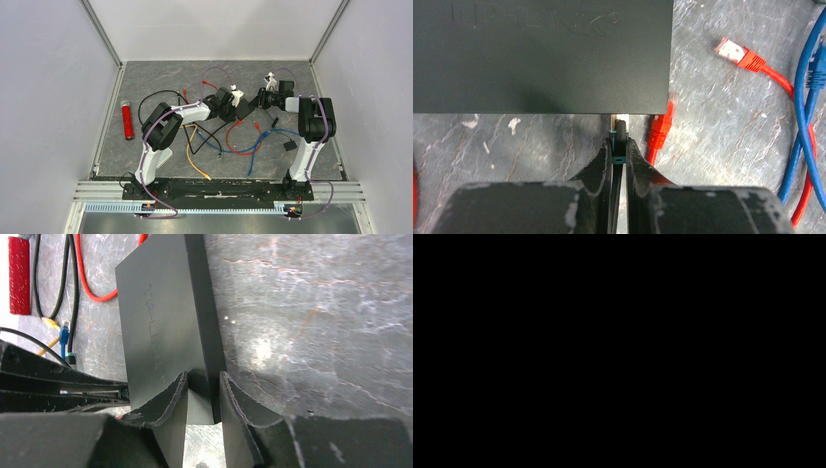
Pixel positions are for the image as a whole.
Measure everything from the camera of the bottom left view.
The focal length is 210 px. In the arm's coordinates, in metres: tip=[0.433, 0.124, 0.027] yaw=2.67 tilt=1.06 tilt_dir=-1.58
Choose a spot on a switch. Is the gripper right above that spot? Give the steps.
Switch: pixel (165, 326)
Going straight down, the gripper lands at: (203, 375)
Offset right in the image ≈ -0.034 m
Offset up in the image ≈ 0.038 m
Image right, in the arm's axes = (cos(yaw), sin(yaw)) = (cos(2.67), sin(2.67)) = (-0.891, 0.454)
Image up, in the arm's axes = (-sin(yaw), cos(yaw)) = (-0.454, -0.891)
Move = offset right · image right + offset up · image up = -0.034 · (-0.891, 0.454) + 0.038 · (-0.454, -0.891) = (0.013, -0.049) m
Target = tip + move = (0.433, 0.124) + (0.013, -0.049) = (0.446, 0.075) m
Distance to move = √(0.013² + (-0.049)²) = 0.051 m
Lined up (within 0.02 m)? 0.051 ≥ 0.02, so no
